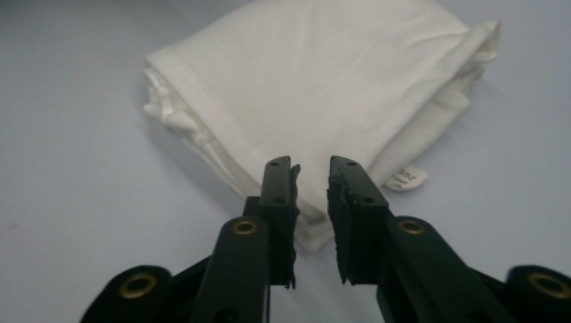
farther of pixel (336, 89) and pixel (567, 109): Pixel (567, 109).
pixel (46, 181) distance from lens: 15 centimetres.
depth of the small label @ (407, 178): 15 centimetres.
closer: pixel (144, 185) or pixel (103, 45): Pixel (144, 185).
